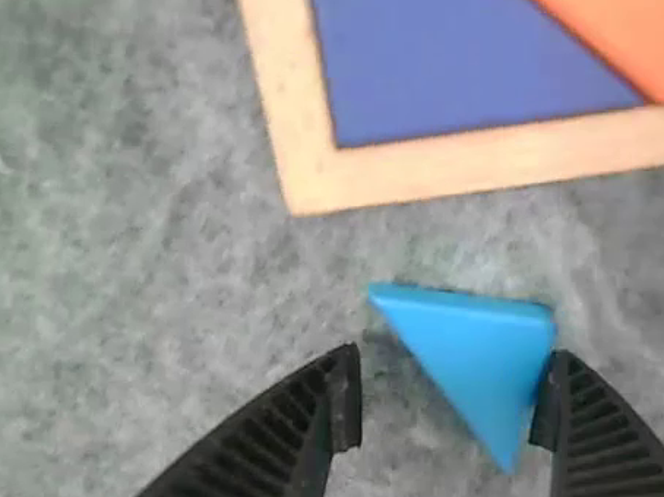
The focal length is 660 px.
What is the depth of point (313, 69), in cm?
10.2
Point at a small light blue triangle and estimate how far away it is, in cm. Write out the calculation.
Pixel: (474, 357)
Endpoints: (437, 386), (541, 304)
Size in the image = √((541 - 437)² + (386 - 304)²) = 132 px
True size ≈ 2.4 cm
Depth = focal length · true size / size in the image = 660 · 2.4 / 132 = 12.0 cm
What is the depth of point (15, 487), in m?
0.13
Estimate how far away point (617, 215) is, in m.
0.12
